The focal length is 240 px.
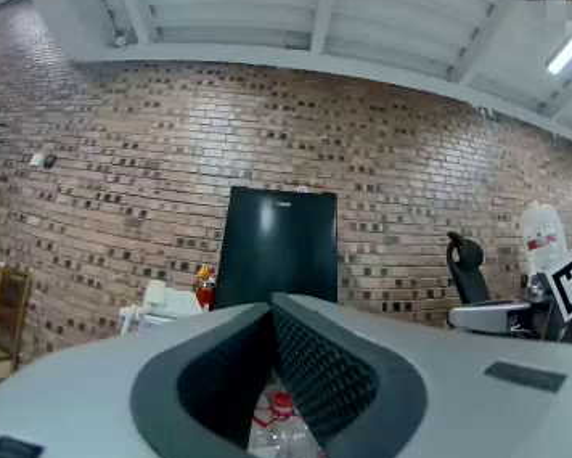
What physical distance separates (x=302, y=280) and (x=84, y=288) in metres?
1.17

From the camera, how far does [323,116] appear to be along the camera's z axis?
5.067 feet

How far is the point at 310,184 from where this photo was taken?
1.40 meters

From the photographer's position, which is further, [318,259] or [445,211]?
[445,211]

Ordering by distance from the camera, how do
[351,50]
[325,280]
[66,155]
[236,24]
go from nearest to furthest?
[325,280]
[66,155]
[236,24]
[351,50]

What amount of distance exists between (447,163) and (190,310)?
1852 mm

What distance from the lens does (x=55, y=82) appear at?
137.4 cm

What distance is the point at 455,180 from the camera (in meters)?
1.54

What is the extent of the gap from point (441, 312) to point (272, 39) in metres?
2.50

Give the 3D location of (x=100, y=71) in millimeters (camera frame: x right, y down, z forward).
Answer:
(-1597, -1286, 1452)

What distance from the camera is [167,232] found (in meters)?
1.23

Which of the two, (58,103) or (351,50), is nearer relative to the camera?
(58,103)

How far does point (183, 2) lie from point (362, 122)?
1.83 meters

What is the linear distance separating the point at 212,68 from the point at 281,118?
744 millimetres

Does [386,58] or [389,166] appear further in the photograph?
[386,58]

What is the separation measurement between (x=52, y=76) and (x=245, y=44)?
1.92 metres

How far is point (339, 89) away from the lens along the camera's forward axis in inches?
64.42

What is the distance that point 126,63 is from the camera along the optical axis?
1499mm

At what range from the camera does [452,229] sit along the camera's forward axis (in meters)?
1.43

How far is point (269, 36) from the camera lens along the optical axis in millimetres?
1766

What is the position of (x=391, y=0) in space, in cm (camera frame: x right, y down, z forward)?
(89.4, -176.5, 133.5)

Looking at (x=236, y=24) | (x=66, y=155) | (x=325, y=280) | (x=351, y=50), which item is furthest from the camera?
(x=351, y=50)

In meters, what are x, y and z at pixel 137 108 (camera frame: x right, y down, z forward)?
(-1.062, -0.826, 1.399)
